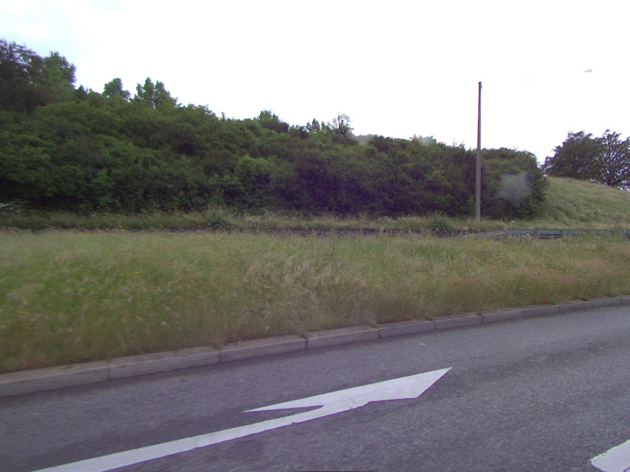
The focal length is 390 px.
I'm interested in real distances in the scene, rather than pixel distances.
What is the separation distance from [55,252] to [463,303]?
6927 mm

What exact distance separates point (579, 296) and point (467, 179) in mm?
23811

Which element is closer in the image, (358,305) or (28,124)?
(358,305)

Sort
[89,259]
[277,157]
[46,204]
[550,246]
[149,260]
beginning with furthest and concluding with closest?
1. [277,157]
2. [46,204]
3. [550,246]
4. [149,260]
5. [89,259]

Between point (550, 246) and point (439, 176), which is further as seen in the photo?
point (439, 176)

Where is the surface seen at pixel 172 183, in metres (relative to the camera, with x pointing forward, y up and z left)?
(21.79, 2.79, 7.81)

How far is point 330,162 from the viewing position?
2599cm

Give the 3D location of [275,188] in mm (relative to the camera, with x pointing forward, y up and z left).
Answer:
(24671, 2862, 2474)

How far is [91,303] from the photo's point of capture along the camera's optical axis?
4815 mm

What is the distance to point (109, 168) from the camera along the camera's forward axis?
2039 centimetres

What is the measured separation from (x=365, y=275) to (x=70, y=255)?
4862mm

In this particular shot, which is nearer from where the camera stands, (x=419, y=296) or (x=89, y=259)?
(x=89, y=259)

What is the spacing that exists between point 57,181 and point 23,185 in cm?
131

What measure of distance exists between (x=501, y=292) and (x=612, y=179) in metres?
65.0

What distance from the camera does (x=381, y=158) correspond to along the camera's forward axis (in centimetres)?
2885

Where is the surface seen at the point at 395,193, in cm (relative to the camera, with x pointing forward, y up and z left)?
(2806, 300, -588)

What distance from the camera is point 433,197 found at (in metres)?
29.0

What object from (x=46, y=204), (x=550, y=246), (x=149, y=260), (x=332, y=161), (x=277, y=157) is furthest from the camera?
(x=277, y=157)

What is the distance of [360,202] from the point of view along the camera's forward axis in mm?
27605

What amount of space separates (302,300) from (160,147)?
2130 centimetres

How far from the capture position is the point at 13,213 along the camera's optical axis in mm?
17531

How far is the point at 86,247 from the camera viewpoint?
6.96 metres

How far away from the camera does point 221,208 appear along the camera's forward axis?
21.1 m
